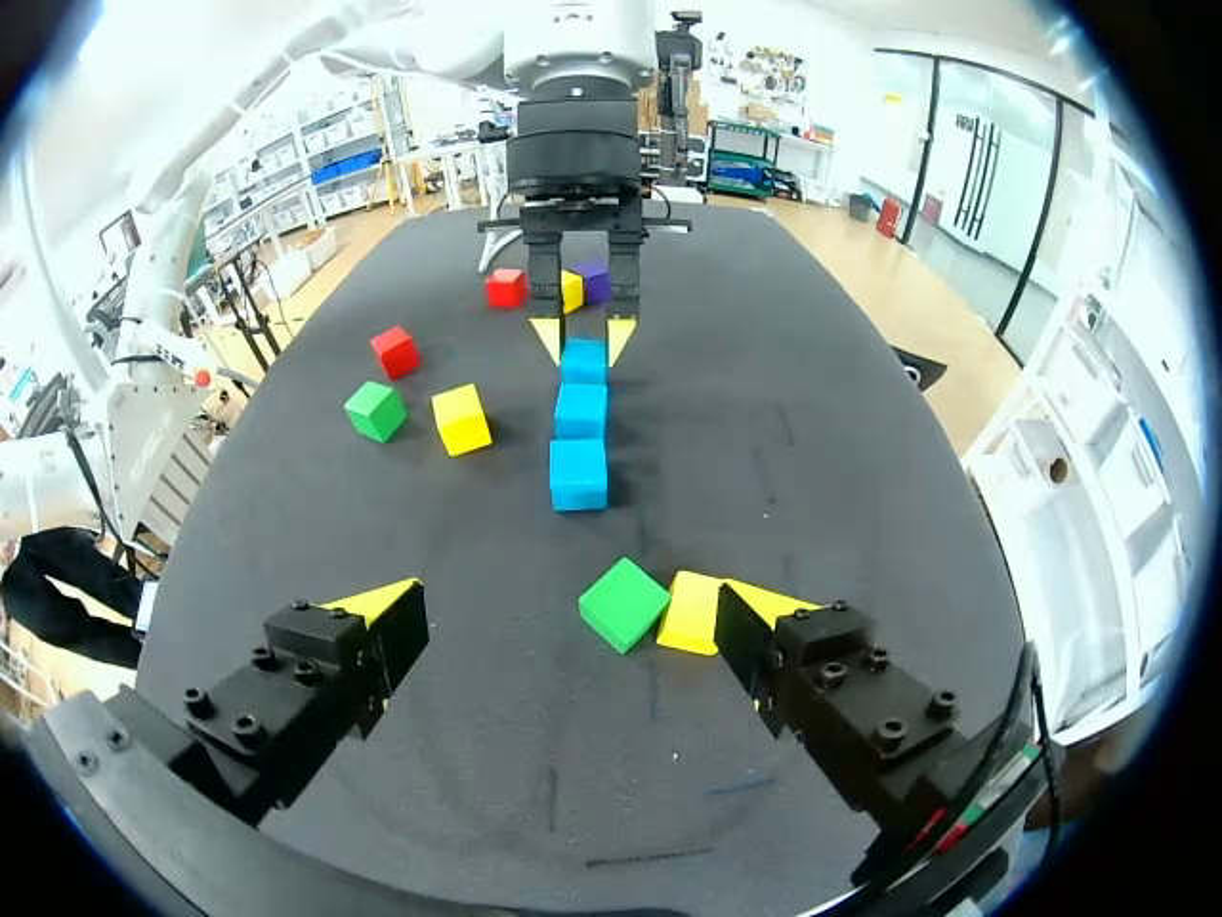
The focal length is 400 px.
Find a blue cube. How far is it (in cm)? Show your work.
Location: (579, 459)
Endpoints: (578, 440), (578, 509)
Span in pixels = 509 − 440 = 69 px
Physical span ≈ 3.8 cm
Distance from the camera = focal length × physical span ÷ span in pixels = 400 × 3.8 ÷ 69 = 22.0 cm
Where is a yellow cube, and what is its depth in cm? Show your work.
Location: (464, 430)
Endpoints: (450, 390), (470, 450)
Span in pixels = √((470 − 450)² + (450 − 390)²) = 63 px
Physical span ≈ 4.1 cm
Distance from the camera = focal length × physical span ÷ span in pixels = 400 × 4.1 ÷ 63 = 26.0 cm
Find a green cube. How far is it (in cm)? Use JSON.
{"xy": [621, 606], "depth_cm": 16.5}
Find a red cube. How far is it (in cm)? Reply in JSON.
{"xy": [396, 352], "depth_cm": 29.9}
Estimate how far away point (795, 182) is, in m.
3.393
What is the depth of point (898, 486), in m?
0.229
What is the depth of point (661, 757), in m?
0.141
